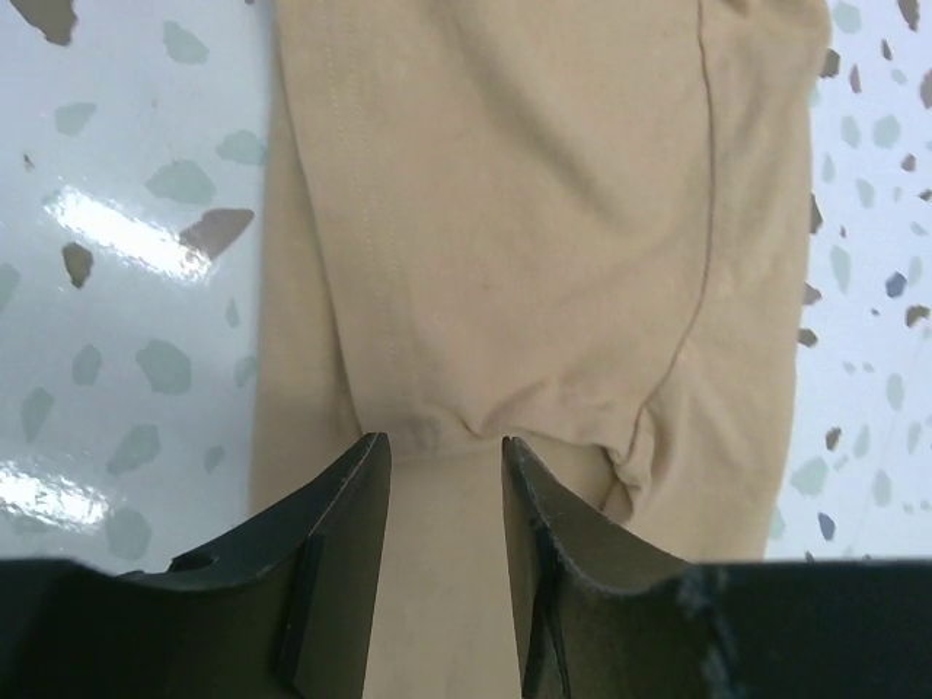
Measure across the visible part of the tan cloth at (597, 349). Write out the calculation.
Physical span ~ 19.8 cm
Opposite edges: (262, 334), (792, 358)
Span in pixels = sqrt((792 - 262)**2 + (358 - 334)**2) = 531 px
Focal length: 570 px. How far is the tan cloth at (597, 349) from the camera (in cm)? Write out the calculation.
Depth = focal length * physical span / span in pixels = 570 * 19.8 / 531 = 21.3 cm
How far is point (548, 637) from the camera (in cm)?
7.1
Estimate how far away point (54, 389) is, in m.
0.158
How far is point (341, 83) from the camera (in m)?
0.183
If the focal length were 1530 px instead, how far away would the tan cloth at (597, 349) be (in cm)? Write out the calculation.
Depth = focal length * physical span / span in pixels = 1530 * 19.8 / 531 = 57.1 cm
